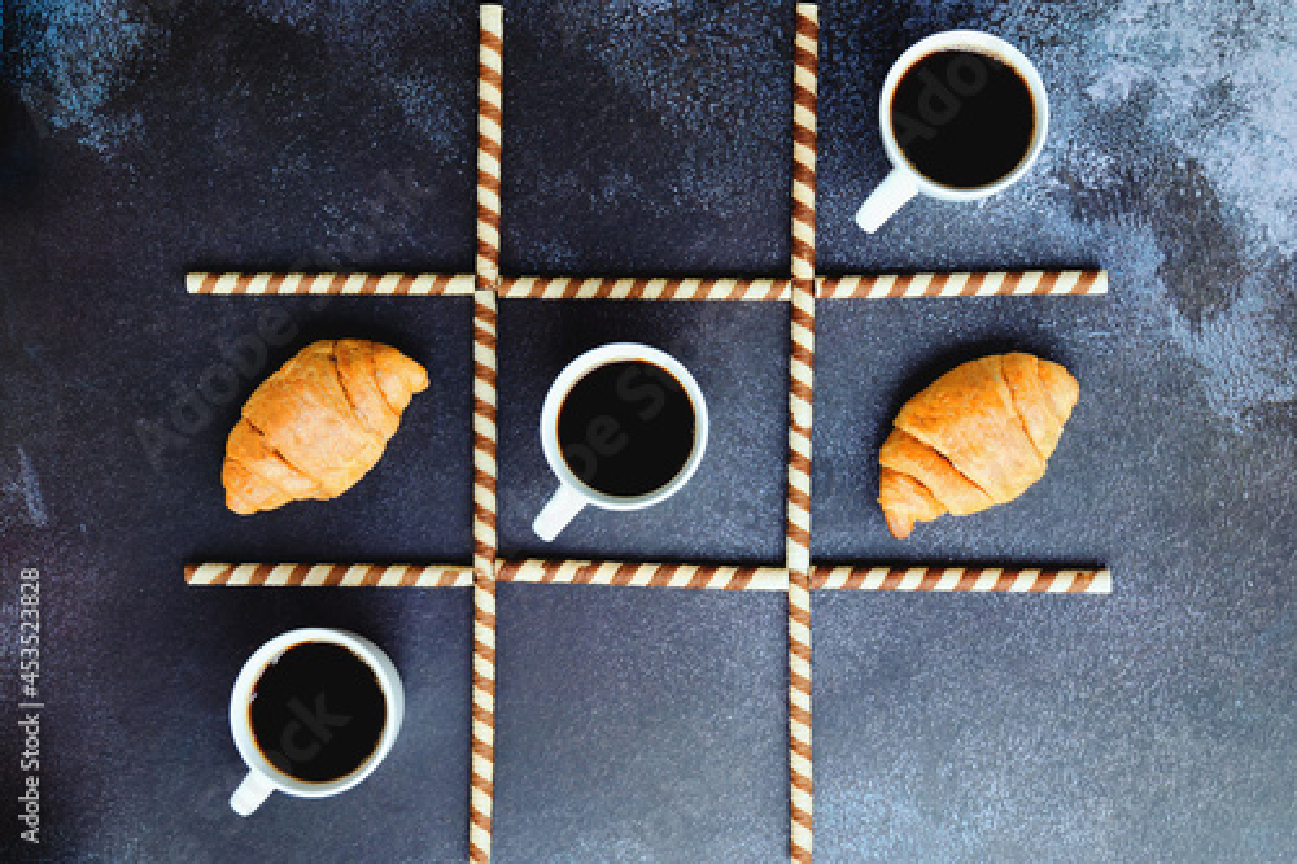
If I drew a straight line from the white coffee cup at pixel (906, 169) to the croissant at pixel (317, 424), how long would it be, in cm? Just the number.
29.6

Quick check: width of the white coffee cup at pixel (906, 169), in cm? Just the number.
7.8

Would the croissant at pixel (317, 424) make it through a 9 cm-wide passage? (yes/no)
Yes.

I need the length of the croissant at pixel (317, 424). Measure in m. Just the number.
0.108

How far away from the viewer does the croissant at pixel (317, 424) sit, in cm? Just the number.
47.6

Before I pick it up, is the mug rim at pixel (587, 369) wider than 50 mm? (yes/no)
Yes.

